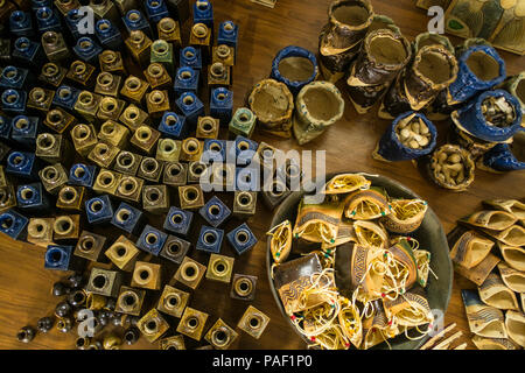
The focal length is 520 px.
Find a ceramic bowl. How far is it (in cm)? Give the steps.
Location: (422, 234)
Opposite edges: (273, 220), (453, 272)
Apparent size = sqrt((453 - 273)^2 + (272 - 220)^2) = 187 px
Physical size ≈ 32.2 cm
Depth = focal length * physical size / apparent size = 520 * 32.2 / 187 = 89.5 cm
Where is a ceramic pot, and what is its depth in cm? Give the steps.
Location: (420, 81)
Opposite edges: (382, 117), (450, 53)
Apparent size = sqrt((450 - 382)^2 + (117 - 53)^2) = 93 px
Physical size ≈ 18.3 cm
Depth = focal length * physical size / apparent size = 520 * 18.3 / 93 = 102.3 cm
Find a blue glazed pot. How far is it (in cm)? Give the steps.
Location: (480, 121)
Opposite edges: (459, 118), (520, 118)
Apparent size = 520 - 459 = 61 px
Physical size ≈ 11.5 cm
Depth = focal length * physical size / apparent size = 520 * 11.5 / 61 = 98.0 cm
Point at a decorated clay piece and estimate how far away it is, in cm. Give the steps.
Location: (376, 68)
Opposite edges: (355, 107), (396, 34)
Apparent size = sqrt((396 - 355)^2 + (107 - 34)^2) = 84 px
Physical size ≈ 16.5 cm
Depth = focal length * physical size / apparent size = 520 * 16.5 / 84 = 102.1 cm
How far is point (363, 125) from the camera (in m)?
1.10
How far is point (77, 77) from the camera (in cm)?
101.1
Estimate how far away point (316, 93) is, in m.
1.04
